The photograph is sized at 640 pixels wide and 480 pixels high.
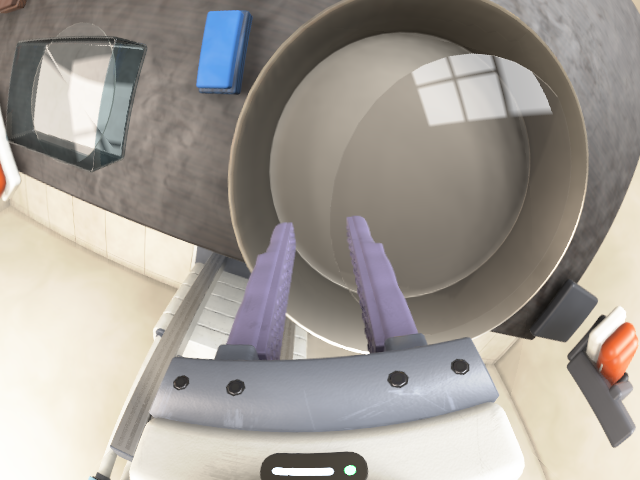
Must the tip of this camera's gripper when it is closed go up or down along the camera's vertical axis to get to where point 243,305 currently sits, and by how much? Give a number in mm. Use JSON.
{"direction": "down", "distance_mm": 30}

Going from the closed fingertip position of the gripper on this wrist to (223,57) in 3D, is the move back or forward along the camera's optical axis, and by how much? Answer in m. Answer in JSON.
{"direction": "forward", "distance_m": 0.072}

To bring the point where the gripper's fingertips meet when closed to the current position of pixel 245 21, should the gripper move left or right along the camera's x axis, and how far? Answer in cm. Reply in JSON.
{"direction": "left", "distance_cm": 8.7}

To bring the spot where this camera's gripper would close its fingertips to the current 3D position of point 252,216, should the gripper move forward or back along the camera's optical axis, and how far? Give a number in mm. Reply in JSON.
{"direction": "forward", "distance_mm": 119}

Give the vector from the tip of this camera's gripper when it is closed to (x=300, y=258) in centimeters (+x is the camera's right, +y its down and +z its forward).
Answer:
(-2.9, 3.2, 22.3)

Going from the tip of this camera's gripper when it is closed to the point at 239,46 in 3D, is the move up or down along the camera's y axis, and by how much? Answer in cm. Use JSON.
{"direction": "up", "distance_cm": 22.0}

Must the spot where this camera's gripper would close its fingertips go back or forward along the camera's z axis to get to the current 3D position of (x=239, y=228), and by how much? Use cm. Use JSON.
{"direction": "forward", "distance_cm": 8.7}

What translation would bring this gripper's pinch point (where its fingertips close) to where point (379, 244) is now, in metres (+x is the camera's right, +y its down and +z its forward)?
(0.028, 0.007, -0.041)

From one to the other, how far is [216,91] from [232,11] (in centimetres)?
10.1

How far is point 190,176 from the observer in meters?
0.346

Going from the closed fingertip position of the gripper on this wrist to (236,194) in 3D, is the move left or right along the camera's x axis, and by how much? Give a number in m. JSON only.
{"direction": "left", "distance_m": 0.079}

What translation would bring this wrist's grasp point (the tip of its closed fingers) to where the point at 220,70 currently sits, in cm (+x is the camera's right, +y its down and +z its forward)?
(-11.2, -18.4, 7.9)

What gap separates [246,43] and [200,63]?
2.47 inches

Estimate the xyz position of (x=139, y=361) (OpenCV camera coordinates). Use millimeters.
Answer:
(-799, 538, 923)

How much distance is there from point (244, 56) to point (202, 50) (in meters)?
0.054

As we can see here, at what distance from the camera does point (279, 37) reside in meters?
0.265

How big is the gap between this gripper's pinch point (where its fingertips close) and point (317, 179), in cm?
19.3

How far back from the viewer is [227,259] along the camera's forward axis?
104.6 cm

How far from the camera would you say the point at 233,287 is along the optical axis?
1.012 metres

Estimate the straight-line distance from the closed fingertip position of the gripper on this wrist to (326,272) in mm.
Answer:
250
